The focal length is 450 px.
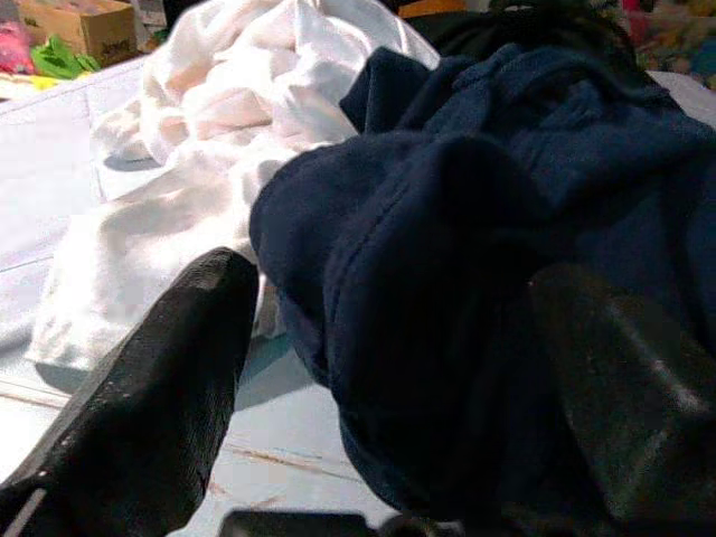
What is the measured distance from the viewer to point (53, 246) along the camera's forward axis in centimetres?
23.5

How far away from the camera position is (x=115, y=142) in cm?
30.5

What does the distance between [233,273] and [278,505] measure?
8.9 cm

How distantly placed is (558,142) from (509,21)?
206 mm

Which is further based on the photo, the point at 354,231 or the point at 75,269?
the point at 75,269

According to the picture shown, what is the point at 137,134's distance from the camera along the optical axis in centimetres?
29.9

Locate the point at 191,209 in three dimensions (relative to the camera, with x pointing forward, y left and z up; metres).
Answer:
(0.194, 0.071, 0.024)

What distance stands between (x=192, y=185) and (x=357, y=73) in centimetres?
8.9

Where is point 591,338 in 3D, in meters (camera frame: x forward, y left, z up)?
(0.079, -0.041, -0.013)

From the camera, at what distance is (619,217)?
129 mm

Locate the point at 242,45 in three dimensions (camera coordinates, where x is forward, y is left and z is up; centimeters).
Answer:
(25.5, 6.6, 12.4)

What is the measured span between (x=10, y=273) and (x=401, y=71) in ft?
0.666

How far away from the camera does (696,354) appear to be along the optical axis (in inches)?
2.58

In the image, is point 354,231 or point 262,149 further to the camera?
point 262,149

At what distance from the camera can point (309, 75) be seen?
20.1 cm

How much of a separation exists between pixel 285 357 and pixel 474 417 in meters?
0.096

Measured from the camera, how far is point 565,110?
15.2 centimetres

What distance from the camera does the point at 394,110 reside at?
0.166 metres

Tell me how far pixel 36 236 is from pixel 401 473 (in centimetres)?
23.6

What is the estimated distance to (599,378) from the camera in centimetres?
7.8

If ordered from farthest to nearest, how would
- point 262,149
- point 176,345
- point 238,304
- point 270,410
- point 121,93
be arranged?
1. point 121,93
2. point 262,149
3. point 270,410
4. point 238,304
5. point 176,345

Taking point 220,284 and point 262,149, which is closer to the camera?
point 220,284

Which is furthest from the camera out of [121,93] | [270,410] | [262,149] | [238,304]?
[121,93]
